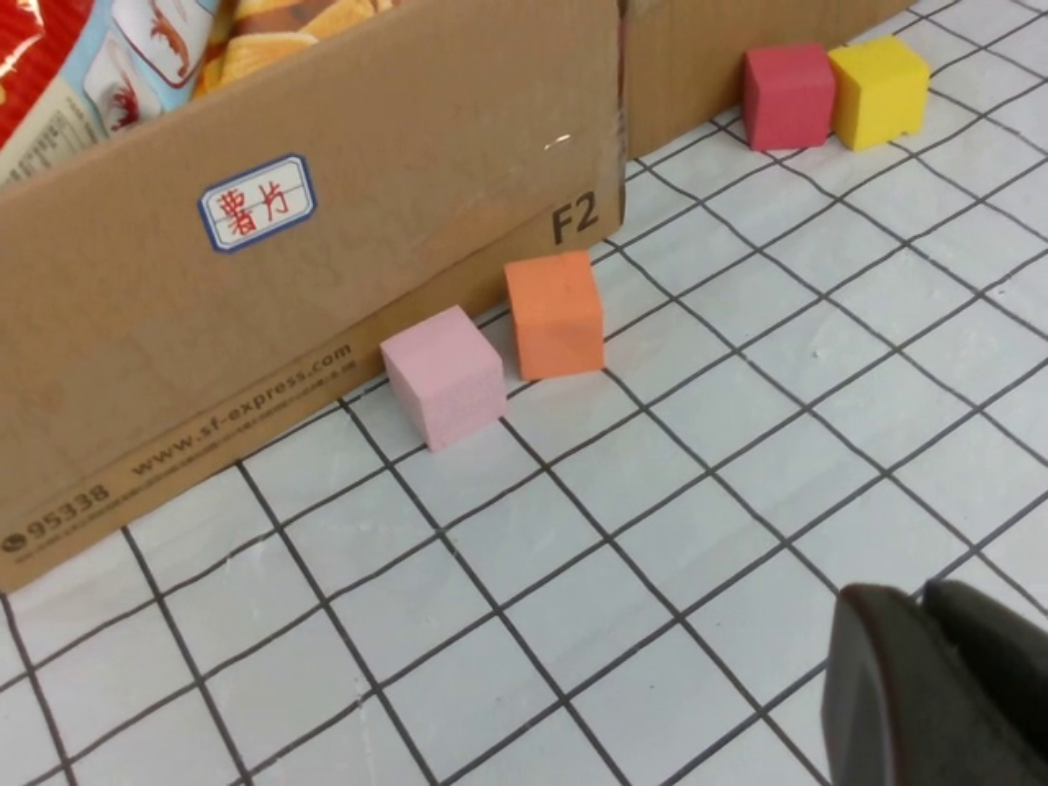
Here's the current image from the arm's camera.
Prompt: For the pink cube at (442, 364), is its width over 7 cm?
1: Yes
2: No
Response: 2

Prompt: Estimate the camera's range to the chip bag at (89, 66).
1: 12 cm
2: 34 cm
3: 7 cm
4: 20 cm
Response: 2

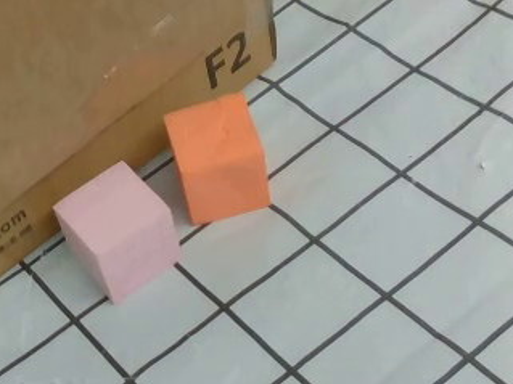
Prompt: Estimate the camera's range to the pink cube at (118, 227).
1: 38 cm
2: 21 cm
3: 12 cm
Response: 1

